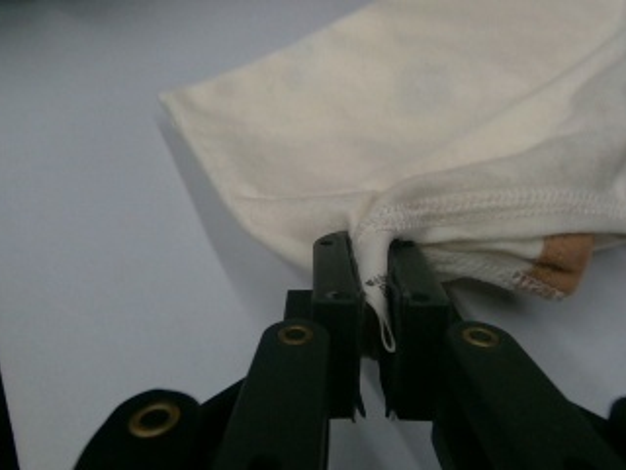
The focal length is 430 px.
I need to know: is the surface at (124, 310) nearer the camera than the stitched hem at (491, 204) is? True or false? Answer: false
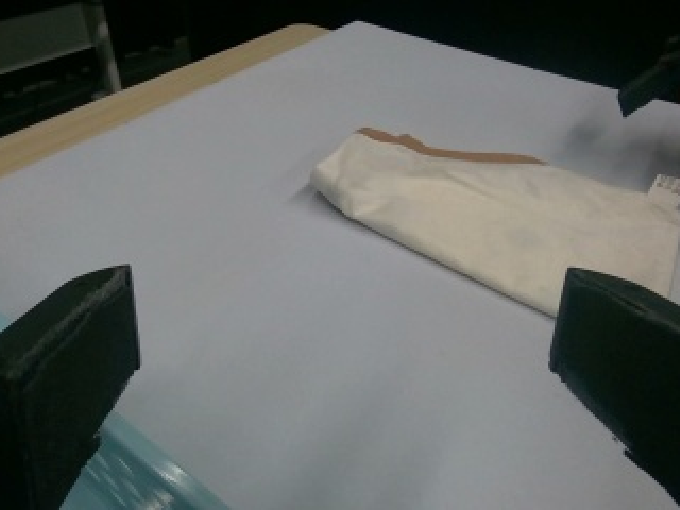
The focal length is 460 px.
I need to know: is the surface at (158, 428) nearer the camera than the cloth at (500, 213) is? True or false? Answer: true
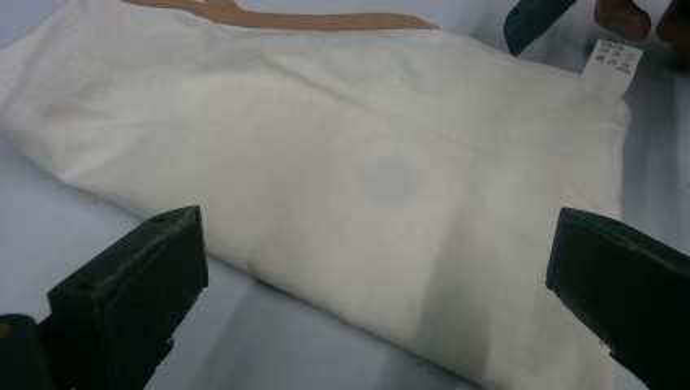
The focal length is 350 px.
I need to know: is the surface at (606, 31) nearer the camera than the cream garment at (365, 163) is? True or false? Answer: false
